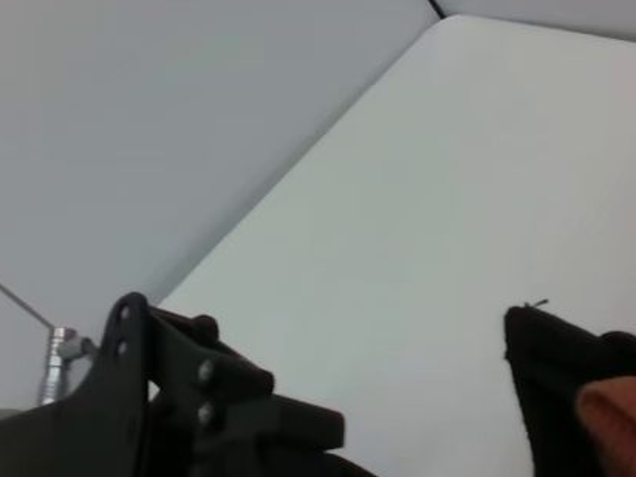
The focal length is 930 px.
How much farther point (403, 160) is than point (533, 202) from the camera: 10.8 centimetres.
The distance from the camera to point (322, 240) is 66.7 centimetres.
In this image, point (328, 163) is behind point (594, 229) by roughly 20.8 centimetres.
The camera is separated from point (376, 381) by 54.3 centimetres.
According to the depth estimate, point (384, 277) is 59.9 centimetres from the camera.
